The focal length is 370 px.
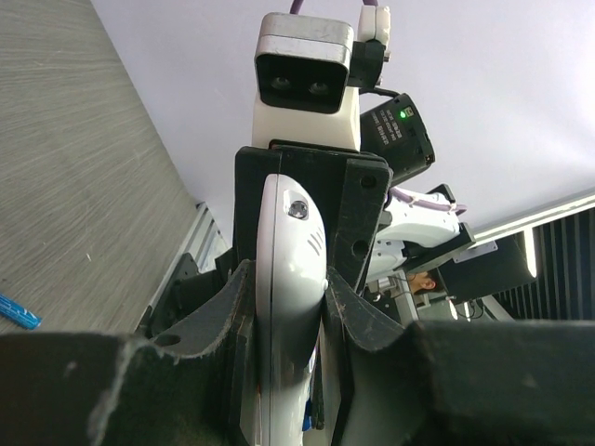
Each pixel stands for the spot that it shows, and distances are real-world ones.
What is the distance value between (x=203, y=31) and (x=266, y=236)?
661 mm

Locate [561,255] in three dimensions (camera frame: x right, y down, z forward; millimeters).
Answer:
(2345, 268, 3209)

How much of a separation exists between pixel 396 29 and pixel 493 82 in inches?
8.76

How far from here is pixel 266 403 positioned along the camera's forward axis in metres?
0.101

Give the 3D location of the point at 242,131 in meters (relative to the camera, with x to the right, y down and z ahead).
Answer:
(-0.110, -0.183, 0.712)

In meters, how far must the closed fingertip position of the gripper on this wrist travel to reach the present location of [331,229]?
0.042

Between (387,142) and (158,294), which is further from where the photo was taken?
(158,294)

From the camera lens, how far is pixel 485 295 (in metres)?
0.965

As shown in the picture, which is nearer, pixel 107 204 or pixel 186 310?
pixel 107 204

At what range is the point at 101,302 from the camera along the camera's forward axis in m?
0.366

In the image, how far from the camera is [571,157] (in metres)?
0.786

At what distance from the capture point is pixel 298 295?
0.092 meters

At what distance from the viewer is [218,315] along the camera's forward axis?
0.089 meters

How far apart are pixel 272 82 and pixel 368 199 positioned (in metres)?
0.072

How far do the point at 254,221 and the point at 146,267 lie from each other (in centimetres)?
34.8

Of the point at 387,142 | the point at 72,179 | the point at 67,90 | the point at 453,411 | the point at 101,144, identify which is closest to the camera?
the point at 453,411

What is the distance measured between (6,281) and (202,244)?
0.412m

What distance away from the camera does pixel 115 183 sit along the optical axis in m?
0.469

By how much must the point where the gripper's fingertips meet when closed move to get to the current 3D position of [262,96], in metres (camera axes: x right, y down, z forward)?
(-0.015, -0.083, 0.034)

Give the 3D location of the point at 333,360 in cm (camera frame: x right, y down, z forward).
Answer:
(0.8, 3.1, 8.3)

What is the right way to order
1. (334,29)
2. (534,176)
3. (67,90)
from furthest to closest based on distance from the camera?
(534,176) → (67,90) → (334,29)

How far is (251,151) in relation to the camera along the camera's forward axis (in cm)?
17.5

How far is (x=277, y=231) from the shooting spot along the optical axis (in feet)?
0.307

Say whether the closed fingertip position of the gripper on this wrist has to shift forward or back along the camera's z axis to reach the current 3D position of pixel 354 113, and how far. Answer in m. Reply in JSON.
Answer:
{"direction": "forward", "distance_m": 0.048}

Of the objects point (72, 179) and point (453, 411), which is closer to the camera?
point (453, 411)

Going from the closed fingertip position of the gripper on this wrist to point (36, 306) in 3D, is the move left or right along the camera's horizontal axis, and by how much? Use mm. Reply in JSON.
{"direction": "left", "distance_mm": 207}

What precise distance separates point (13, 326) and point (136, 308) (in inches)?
6.18
